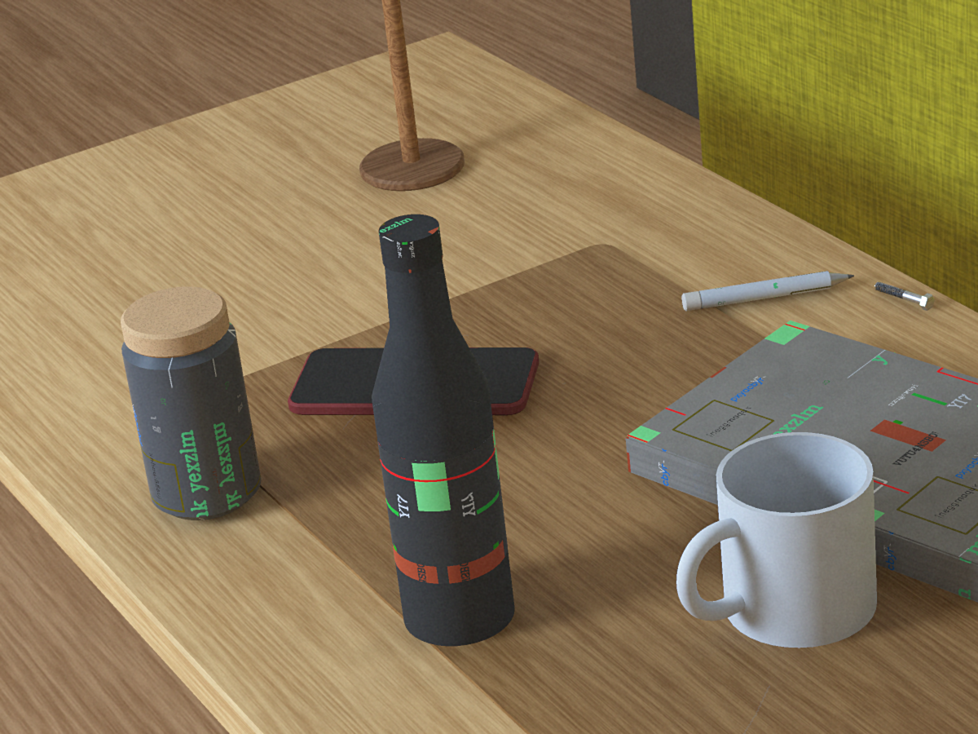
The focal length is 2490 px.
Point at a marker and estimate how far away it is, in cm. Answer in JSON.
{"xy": [762, 289], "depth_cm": 159.3}
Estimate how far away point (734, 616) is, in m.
1.291
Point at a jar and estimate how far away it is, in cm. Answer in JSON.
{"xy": [190, 403], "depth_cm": 139.3}
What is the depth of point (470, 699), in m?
1.268
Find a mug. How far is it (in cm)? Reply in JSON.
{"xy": [790, 554], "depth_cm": 124.6}
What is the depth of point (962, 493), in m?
1.339
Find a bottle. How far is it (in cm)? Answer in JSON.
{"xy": [438, 452], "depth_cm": 124.7}
